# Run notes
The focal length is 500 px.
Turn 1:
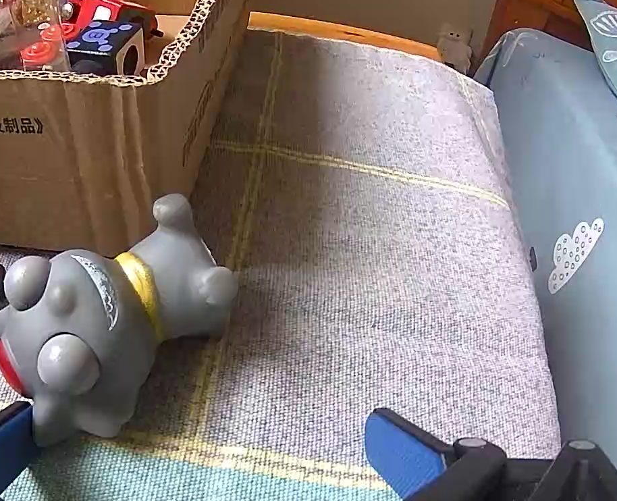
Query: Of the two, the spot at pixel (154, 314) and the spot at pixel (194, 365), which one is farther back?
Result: the spot at pixel (194, 365)
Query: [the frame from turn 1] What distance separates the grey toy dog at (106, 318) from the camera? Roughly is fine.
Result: roughly 12 cm
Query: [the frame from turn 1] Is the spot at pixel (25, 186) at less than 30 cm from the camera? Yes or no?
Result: yes
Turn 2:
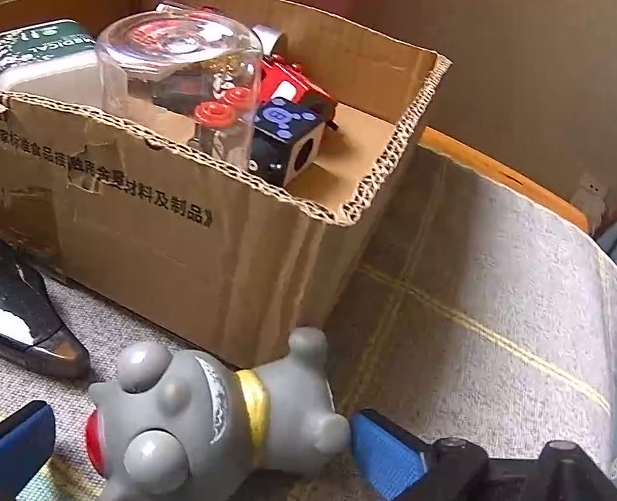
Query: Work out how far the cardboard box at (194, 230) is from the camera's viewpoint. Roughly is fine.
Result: roughly 14 cm
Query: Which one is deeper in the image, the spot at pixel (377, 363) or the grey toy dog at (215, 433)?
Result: the spot at pixel (377, 363)
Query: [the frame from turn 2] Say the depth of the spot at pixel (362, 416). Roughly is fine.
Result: roughly 13 cm
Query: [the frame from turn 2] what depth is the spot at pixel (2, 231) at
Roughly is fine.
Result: roughly 18 cm
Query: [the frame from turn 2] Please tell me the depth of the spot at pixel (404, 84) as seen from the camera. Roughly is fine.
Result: roughly 33 cm
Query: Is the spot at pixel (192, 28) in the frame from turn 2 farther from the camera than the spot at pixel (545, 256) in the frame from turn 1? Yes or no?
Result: no
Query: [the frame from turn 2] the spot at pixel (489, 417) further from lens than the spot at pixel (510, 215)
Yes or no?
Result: no
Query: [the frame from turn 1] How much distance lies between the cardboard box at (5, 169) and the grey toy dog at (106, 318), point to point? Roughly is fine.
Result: roughly 7 cm
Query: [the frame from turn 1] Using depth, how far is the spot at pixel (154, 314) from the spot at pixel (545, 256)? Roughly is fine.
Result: roughly 69 cm
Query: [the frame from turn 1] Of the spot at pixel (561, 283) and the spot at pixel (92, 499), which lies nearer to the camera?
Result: the spot at pixel (92, 499)
